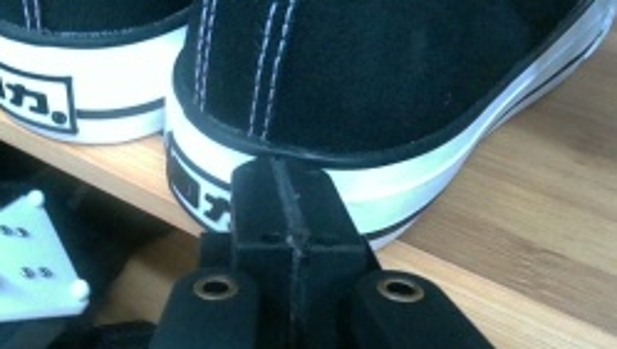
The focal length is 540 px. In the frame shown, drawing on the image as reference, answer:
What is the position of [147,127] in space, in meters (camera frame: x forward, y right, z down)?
(0.143, -0.044, -0.013)

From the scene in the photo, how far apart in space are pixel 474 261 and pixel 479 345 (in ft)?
0.27

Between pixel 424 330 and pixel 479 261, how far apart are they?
8.2cm

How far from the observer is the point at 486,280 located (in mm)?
137

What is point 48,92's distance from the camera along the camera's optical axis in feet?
0.42

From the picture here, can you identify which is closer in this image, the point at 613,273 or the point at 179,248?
the point at 613,273

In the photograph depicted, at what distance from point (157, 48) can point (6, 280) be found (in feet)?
0.30

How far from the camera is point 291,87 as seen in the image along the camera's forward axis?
0.324ft

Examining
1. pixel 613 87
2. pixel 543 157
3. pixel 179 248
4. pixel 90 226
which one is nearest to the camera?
pixel 543 157

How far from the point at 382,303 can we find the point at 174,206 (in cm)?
6.9

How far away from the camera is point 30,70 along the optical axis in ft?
0.41

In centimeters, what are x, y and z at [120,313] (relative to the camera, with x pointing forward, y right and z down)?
(30.2, -11.1, 8.2)

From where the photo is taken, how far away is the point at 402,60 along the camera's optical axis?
0.400 feet

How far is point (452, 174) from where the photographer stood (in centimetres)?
14.6

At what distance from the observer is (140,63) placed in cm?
12.4

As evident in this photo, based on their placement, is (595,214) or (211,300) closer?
(211,300)

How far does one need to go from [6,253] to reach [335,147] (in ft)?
0.41

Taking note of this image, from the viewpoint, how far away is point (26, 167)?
0.24 m

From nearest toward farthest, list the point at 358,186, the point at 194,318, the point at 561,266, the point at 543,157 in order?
the point at 194,318, the point at 358,186, the point at 561,266, the point at 543,157

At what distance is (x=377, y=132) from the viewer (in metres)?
0.11

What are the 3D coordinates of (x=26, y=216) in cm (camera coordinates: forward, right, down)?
(18.9, -10.7, 1.6)

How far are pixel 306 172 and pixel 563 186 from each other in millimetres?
101

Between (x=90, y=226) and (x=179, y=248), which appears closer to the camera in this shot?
(x=90, y=226)
